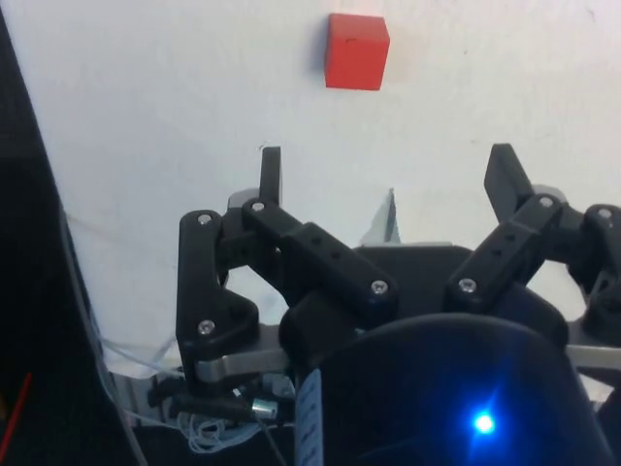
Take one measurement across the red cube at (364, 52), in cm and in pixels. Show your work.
Physical size ≈ 5.6 cm
Edge pixels: (325, 50), (387, 54)
Apparent size = sqrt((387 - 325)^2 + (54 - 50)^2) = 62 px
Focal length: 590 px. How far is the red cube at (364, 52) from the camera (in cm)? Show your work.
Depth = focal length * physical size / apparent size = 590 * 5.6 / 62 = 53.3 cm
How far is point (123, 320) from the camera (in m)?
0.816
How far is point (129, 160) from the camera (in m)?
0.642
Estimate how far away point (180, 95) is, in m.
0.592
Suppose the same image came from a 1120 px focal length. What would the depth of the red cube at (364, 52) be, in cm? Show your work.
Depth = focal length * physical size / apparent size = 1120 * 5.6 / 62 = 101.2 cm
